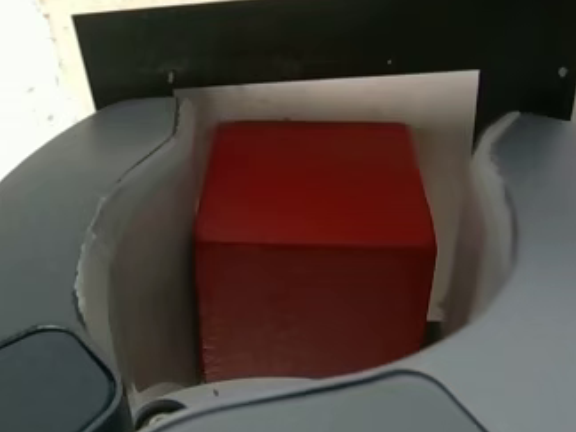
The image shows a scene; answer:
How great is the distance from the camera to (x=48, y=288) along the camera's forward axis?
77 mm

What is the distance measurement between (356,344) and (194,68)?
0.206ft

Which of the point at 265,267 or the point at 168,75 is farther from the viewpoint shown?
the point at 168,75

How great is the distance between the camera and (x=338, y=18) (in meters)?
0.133

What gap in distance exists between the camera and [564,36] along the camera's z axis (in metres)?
0.135

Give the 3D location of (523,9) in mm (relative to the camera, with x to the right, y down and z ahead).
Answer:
(43, -38, 132)

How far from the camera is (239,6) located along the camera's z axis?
0.432 ft

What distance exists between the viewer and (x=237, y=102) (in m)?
0.145

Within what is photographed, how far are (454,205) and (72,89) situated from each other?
0.087m

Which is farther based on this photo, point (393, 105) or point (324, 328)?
point (393, 105)

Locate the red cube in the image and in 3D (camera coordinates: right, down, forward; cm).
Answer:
(317, 232), at (0.5, 0.2, 11.8)

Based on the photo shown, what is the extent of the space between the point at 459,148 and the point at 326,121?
0.093 ft

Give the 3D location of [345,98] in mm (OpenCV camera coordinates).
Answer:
(11, -24, 144)

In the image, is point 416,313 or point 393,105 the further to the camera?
point 393,105

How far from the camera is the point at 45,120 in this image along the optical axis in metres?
0.149

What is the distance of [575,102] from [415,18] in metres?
0.037

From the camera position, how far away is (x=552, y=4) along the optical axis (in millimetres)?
131

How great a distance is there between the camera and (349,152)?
5.40 inches
